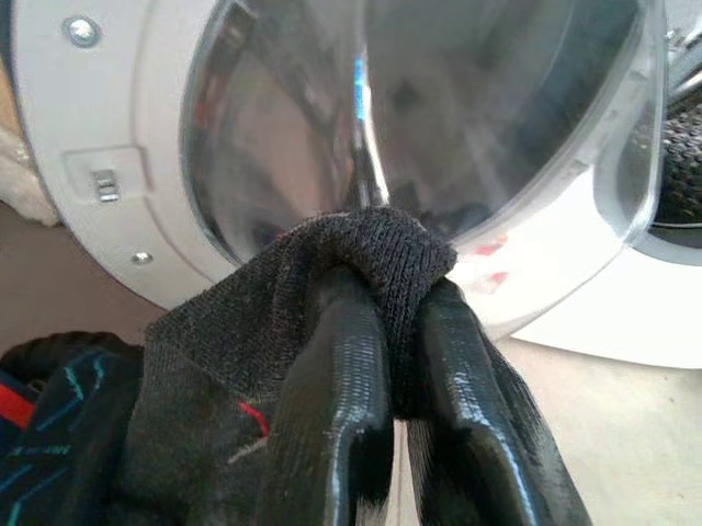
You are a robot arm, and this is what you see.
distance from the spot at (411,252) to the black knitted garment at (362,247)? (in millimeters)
roughly 9 millimeters
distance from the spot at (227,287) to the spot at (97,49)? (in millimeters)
roughly 119 millimeters
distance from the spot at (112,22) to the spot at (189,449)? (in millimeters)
roughly 156 millimeters
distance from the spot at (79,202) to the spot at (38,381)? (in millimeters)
roughly 135 millimeters
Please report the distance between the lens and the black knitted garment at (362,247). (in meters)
roughly 0.082 meters
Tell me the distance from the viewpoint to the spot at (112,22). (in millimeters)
roughly 163 millimeters
